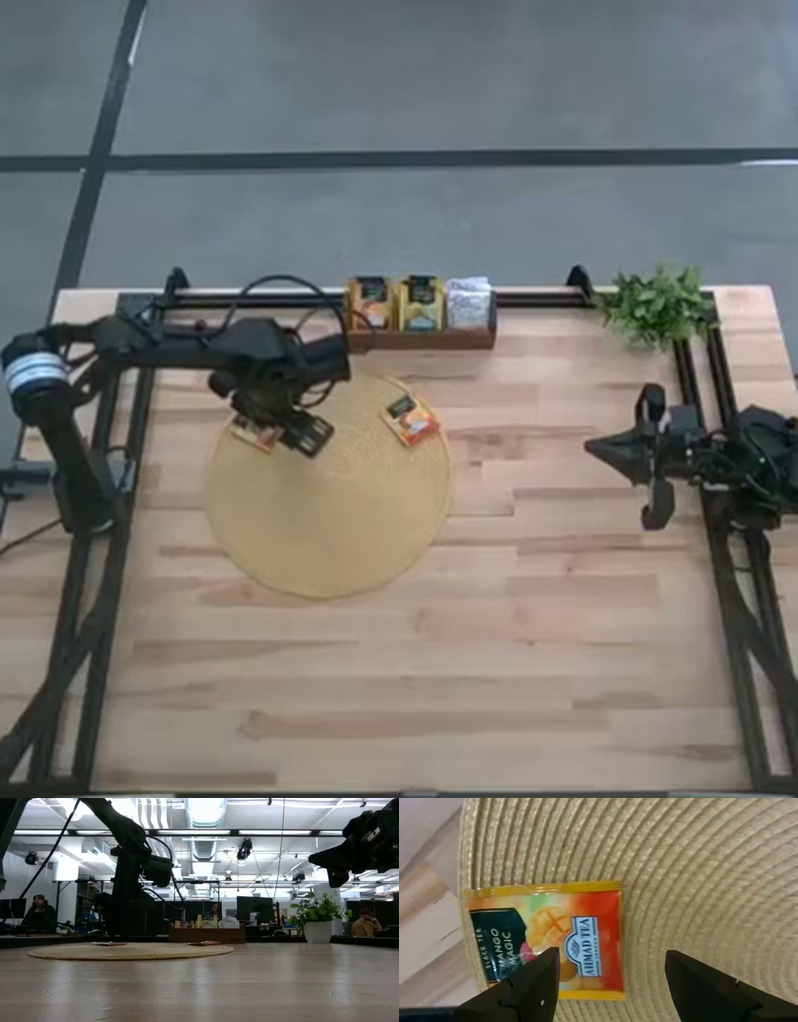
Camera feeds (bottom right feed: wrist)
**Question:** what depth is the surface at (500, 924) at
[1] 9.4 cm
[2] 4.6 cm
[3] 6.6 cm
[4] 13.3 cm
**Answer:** 4

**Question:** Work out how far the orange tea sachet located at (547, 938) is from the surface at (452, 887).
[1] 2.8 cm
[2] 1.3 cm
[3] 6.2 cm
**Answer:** 3

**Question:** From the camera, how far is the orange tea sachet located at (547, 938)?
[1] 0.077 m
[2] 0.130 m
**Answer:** 2

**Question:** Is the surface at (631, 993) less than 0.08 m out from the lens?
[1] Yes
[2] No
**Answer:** 2

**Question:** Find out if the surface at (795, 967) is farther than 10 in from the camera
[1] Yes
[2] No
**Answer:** 2

